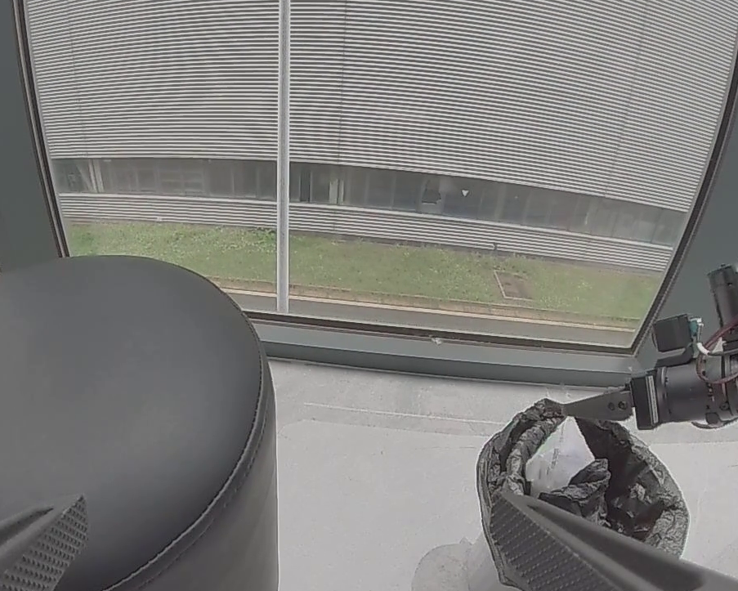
the depth at the spot at pixel (118,171) (centimetres)?
73.3
Is it the spot at pixel (100,432) or the spot at pixel (52,54) that's farther from the camera?
spot at pixel (52,54)
For this image, determine the depth of the spot at pixel (498,407). In centimetres, please.
86.5
Nearer to camera: the spot at pixel (202,421), or the spot at pixel (16,552)?
spot at pixel (16,552)
How far back from the lens is the spot at pixel (288,131) (centimetres)?
71.3
How far is the spot at pixel (118,171) away from the spot at pixel (52,54) (centimetres)?
27.5
If you measured straight from the spot at pixel (16,552) to the spot at pixel (498,407) with a ruler, what would you get (centimetres)?
89.5
